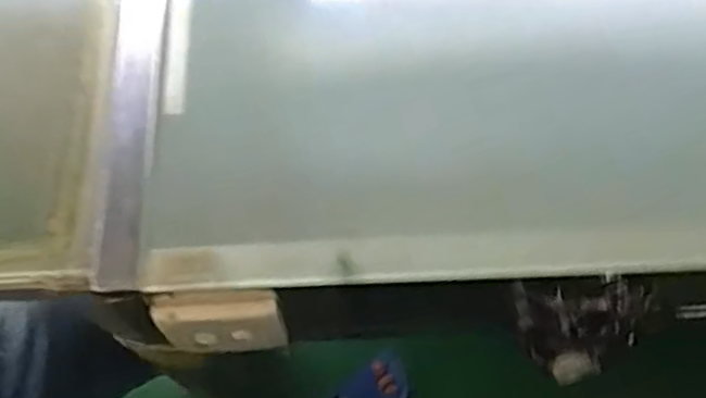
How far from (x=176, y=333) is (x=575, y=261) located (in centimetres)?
28.5

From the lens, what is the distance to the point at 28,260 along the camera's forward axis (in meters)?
0.46

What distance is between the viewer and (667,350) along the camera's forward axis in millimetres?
979

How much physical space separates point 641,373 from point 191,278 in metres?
0.77

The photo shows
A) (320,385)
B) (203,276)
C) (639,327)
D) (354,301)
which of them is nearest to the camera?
(203,276)

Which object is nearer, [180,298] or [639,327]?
[180,298]

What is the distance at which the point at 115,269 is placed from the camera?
46.5 centimetres

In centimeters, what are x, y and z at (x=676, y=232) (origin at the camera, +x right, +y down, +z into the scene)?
(21.7, 2.2, 46.6)

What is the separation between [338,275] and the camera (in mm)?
461

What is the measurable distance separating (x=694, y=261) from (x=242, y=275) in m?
0.30

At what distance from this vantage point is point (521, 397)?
106.5cm

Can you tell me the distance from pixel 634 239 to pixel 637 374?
0.62 m

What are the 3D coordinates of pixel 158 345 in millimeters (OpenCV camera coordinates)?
(-165, 124, 589)

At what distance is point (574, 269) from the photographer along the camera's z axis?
45.7 centimetres

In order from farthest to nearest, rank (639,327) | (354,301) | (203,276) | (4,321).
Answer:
(639,327)
(4,321)
(354,301)
(203,276)

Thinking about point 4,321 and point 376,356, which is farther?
point 376,356

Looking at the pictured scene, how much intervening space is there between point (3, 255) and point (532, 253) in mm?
353

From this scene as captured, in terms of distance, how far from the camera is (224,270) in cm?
45.7

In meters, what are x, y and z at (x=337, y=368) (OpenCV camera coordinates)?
(-0.025, 0.272, 1.122)

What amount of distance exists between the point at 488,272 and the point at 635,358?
64.7 centimetres

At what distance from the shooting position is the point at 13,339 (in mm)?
621

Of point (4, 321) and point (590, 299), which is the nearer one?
point (590, 299)

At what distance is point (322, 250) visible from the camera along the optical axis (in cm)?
46.6
